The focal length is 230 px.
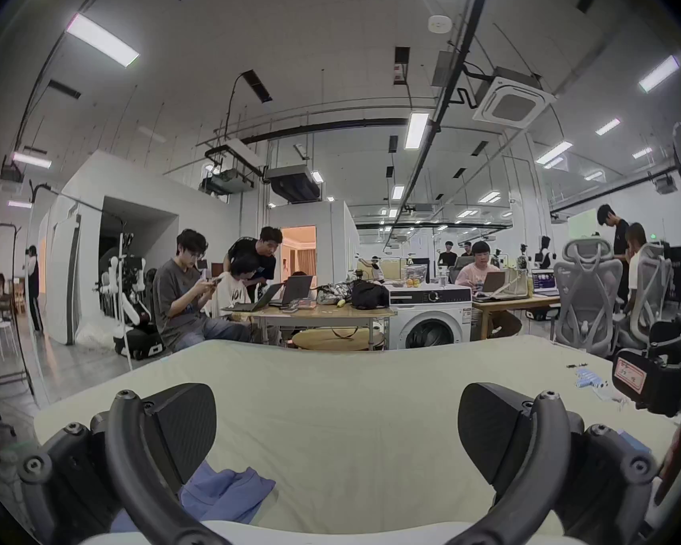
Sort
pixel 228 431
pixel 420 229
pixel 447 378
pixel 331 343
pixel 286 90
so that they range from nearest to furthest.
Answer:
pixel 228 431
pixel 447 378
pixel 331 343
pixel 286 90
pixel 420 229

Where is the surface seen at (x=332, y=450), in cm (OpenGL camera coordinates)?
(-1.4, -38.6, -39.4)

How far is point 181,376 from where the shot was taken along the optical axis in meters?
0.658

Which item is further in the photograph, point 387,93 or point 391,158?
point 391,158

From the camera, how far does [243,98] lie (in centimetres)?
415.6

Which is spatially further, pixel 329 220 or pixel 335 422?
pixel 329 220

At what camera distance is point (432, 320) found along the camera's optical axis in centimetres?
142.5

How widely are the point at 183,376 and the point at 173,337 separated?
75.9 centimetres

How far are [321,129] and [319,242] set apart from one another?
10.866 ft

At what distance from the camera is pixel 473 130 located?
5.265m

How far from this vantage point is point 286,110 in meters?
4.691

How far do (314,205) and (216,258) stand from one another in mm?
3133

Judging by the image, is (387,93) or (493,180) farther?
(493,180)

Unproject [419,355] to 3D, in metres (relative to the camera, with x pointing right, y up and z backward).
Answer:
(0.386, -0.401, -1.020)

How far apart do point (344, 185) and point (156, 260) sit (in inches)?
271.38

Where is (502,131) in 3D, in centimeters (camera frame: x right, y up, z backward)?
(500.5, 432.9, -493.7)

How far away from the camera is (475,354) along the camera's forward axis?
3.006 ft

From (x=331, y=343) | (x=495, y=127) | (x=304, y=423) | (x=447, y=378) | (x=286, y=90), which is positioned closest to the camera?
(x=304, y=423)

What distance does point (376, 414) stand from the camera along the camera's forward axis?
1.782ft

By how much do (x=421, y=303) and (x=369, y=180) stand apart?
26.028ft

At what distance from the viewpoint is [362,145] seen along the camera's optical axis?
671.1 centimetres

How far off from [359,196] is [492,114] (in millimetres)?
6341

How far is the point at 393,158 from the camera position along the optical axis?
740.3cm
